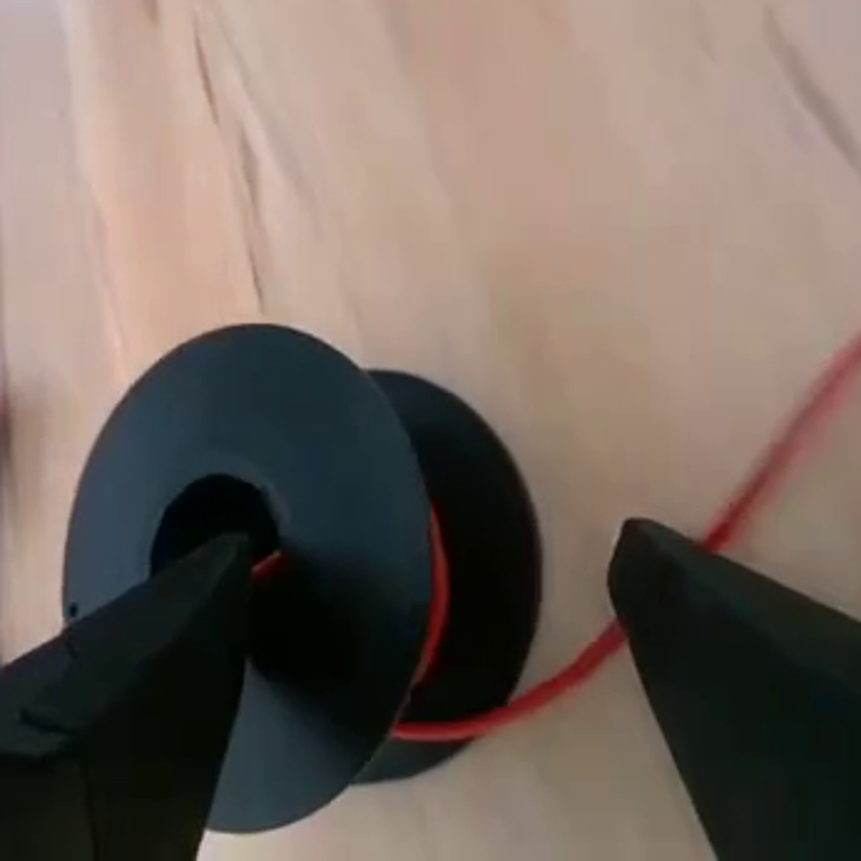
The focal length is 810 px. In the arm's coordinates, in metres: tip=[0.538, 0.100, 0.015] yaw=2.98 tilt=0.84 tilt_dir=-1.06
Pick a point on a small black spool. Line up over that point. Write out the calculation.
Small black spool: at (302, 451)
Spot straight below the gripper: (451, 561)
Error right in the picture ≈ -0.011 m
Error up in the picture ≈ 0.013 m
Picture right, in the arm's axes = (cos(yaw), sin(yaw)) = (cos(2.98), sin(2.98)) = (-0.987, 0.161)
Picture up, in the arm's axes = (-sin(yaw), cos(yaw)) = (-0.161, -0.987)
Move = error right * picture right + error up * picture up = -0.011 * (-0.987, 0.161) + 0.013 * (-0.161, -0.987) = (0.009, -0.015) m
Target = tip + move = (0.538, 0.100) + (0.009, -0.015) = (0.547, 0.085) m
Distance to move = sqrt(0.009^2 + (-0.015)^2) = 0.017 m
Lined up before the move (within 0.02 m)? 0.017 < 0.02, so yes
